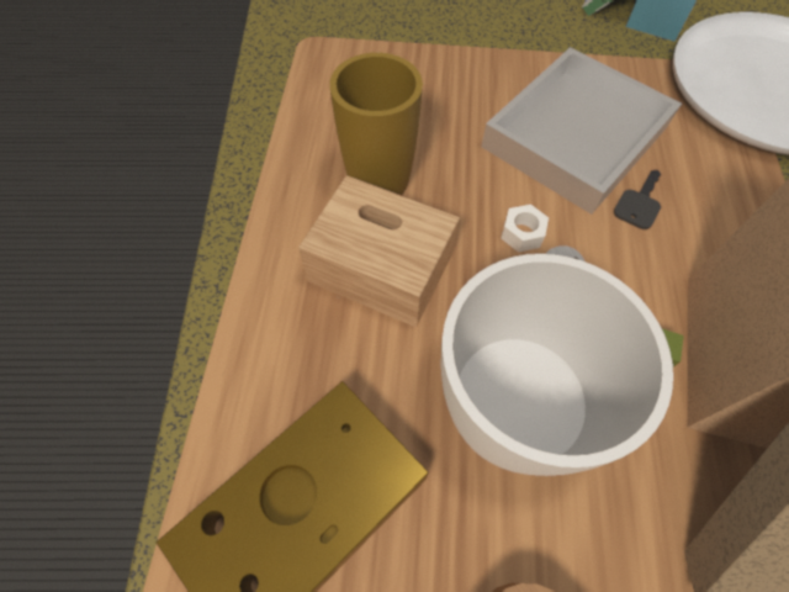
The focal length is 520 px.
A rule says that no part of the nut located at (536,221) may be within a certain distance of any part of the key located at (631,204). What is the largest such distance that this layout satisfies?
approximately 52 mm
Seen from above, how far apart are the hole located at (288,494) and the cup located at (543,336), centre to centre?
approximately 132 mm
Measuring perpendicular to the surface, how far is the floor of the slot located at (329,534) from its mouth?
approximately 5 mm
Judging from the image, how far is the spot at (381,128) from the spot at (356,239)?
approximately 63 mm
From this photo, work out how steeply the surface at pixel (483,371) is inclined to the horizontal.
approximately 0 deg
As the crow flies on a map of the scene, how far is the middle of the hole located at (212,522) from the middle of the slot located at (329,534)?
approximately 54 mm
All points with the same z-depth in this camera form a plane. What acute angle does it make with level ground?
approximately 28 deg
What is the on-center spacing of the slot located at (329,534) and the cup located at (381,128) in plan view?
approximately 230 mm
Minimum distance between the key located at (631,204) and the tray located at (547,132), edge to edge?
approximately 7 mm
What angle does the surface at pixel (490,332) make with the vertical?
approximately 12 deg
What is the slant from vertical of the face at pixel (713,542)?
approximately 0 deg
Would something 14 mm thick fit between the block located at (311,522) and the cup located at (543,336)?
yep
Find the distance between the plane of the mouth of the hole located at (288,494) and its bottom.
approximately 8 mm
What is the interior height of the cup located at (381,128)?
approximately 74 mm
